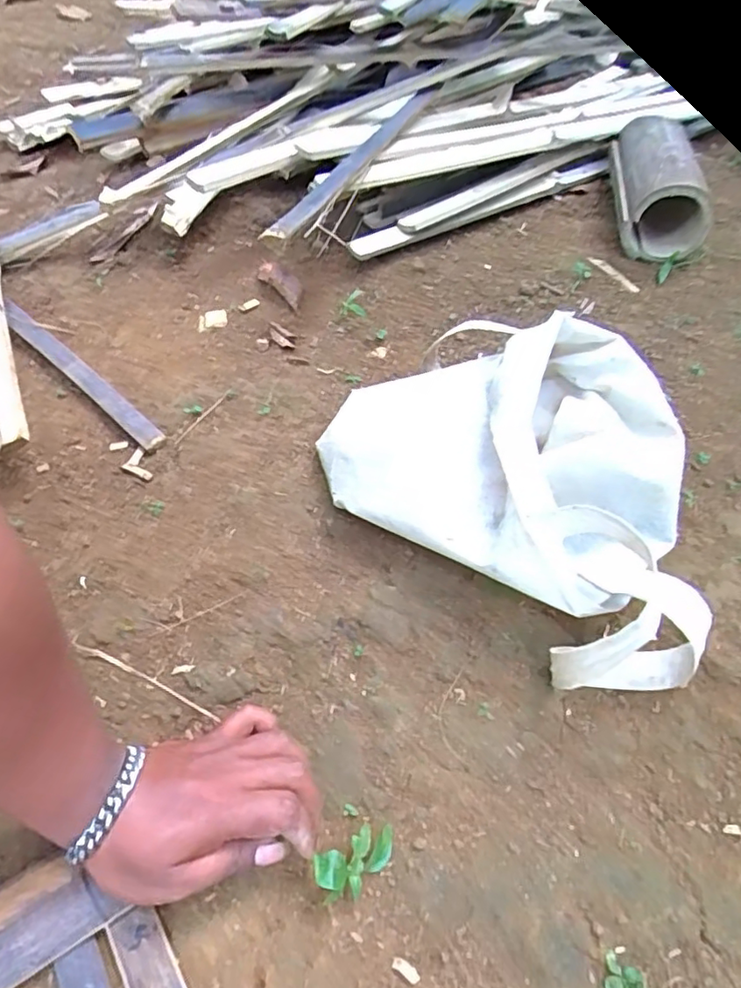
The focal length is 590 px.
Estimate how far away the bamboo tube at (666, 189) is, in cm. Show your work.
Edge pixels: (643, 117), (663, 262)
Real size ≈ 20.6 cm
Size in pixels = √((663 − 643)² + (262 − 117)²) = 146 px
Depth = focal length × real size ÷ size in pixels = 590 × 20.6 ÷ 146 = 83.2 cm
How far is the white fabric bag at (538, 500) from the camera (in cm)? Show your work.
Edge pixels: (316, 453), (685, 453)
Real size ≈ 30.7 cm
Size in pixels = 685 − 316 = 369 px
Depth = focal length × real size ÷ size in pixels = 590 × 30.7 ÷ 369 = 49.1 cm
